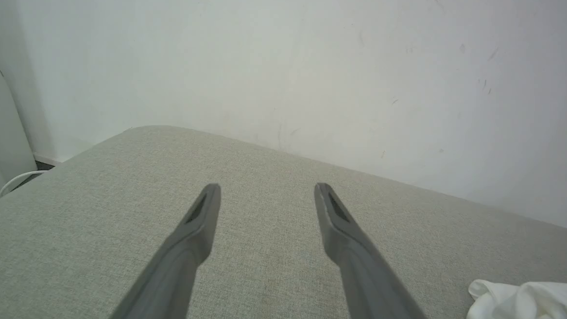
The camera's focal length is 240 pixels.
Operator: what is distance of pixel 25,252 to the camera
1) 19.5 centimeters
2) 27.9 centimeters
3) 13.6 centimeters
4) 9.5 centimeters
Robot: 1) 19.5 centimeters
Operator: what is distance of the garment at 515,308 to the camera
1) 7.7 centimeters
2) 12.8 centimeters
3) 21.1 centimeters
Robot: 3) 21.1 centimeters
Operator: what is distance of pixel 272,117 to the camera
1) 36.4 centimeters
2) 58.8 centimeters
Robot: 2) 58.8 centimeters
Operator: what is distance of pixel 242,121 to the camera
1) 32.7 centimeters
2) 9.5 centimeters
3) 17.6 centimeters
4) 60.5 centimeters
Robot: 4) 60.5 centimeters
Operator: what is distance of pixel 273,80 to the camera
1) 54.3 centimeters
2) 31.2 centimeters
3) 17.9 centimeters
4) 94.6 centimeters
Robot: 1) 54.3 centimeters
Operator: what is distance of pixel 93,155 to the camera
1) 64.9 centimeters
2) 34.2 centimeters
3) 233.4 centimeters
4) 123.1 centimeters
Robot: 2) 34.2 centimeters
